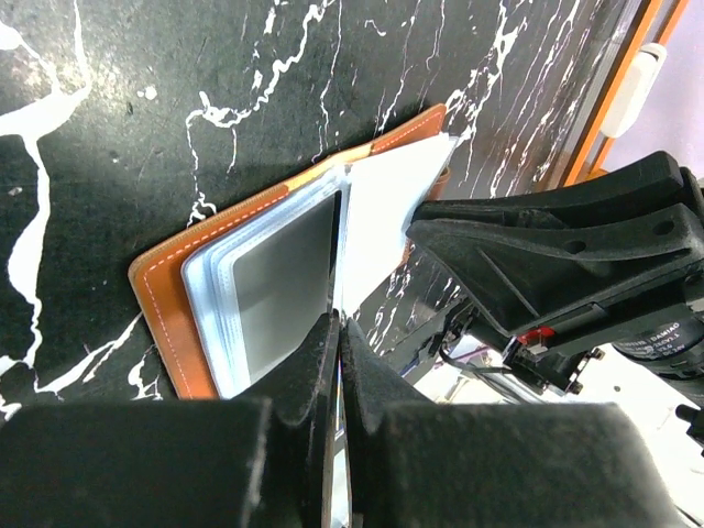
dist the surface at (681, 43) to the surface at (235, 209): 27 inches.
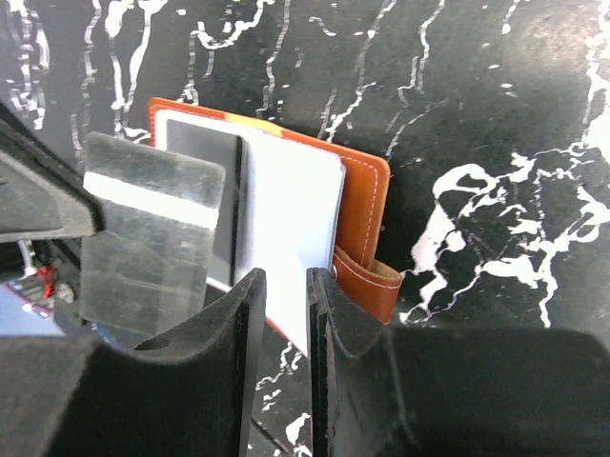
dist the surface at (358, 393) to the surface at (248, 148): 6 inches.
